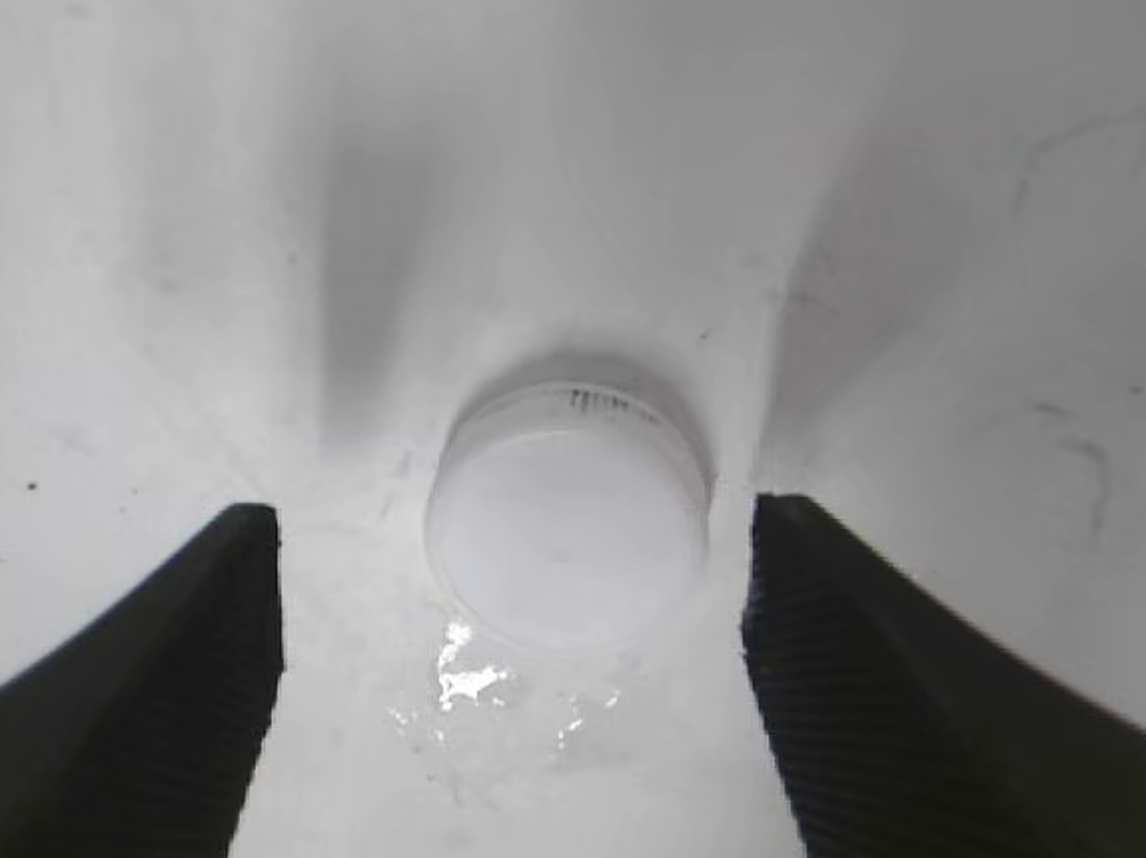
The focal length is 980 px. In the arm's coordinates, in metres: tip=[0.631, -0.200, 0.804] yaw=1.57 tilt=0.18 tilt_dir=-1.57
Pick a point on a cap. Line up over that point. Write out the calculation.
Cap: pixel (566, 511)
Spot straight below the gripper: (530, 523)
Offset right in the picture: about 0.005 m
Offset up in the picture: about 0.002 m
Picture right, in the arm's axes = (cos(yaw), sin(yaw)) = (cos(1.57), sin(1.57)) = (0.001, 1.000)
Picture up, in the arm's axes = (-sin(yaw), cos(yaw)) = (-1.000, 0.001)
Move = offset right * picture right + offset up * picture up = 0.005 * (0.001, 1.000) + 0.002 * (-1.000, 0.001) = (-0.002, 0.005) m
Target = tip + move = (0.631, -0.200) + (-0.002, 0.005) = (0.629, -0.195) m
Length of the move = sqrt((-0.002)^2 + 0.005^2) = 0.005 m
Lined up to begin with (within 0.02 m)? 0.005 < 0.02, so yes
